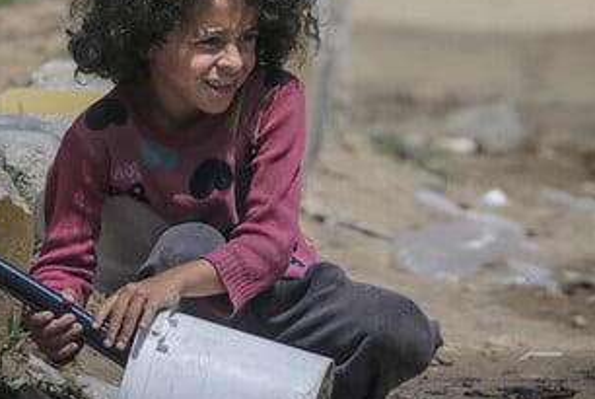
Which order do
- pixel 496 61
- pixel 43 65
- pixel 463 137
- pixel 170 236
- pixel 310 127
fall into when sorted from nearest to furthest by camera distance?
pixel 170 236 → pixel 43 65 → pixel 310 127 → pixel 463 137 → pixel 496 61

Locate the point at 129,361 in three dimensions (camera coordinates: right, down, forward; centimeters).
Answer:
(-30, 29, 763)

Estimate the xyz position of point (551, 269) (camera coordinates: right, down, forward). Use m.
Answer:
(0.83, 0.23, 13.76)

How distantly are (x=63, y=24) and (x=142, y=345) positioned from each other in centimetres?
632

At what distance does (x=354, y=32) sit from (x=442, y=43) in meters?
0.55

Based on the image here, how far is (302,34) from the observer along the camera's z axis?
874 cm

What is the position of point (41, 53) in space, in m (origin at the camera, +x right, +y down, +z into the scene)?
(-0.82, -0.47, 13.54)

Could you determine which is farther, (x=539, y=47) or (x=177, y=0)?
(x=539, y=47)

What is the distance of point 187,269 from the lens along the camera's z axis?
7821 mm

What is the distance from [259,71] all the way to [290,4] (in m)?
0.17

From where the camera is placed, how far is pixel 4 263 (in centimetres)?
770

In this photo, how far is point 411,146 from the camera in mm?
16786

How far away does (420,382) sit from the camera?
10.2 m

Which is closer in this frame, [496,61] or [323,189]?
[323,189]

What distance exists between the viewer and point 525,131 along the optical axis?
19.3 metres

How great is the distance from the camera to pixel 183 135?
825cm

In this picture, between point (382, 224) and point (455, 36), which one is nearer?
point (382, 224)

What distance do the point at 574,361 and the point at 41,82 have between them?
168 cm

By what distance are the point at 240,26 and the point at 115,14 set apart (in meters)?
0.25

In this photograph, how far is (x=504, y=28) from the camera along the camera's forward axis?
85.3 feet

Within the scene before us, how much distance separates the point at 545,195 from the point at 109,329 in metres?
8.73

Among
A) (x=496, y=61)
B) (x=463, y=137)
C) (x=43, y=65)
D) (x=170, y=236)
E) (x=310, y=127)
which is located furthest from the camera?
(x=496, y=61)

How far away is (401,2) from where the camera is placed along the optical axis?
88.2 ft
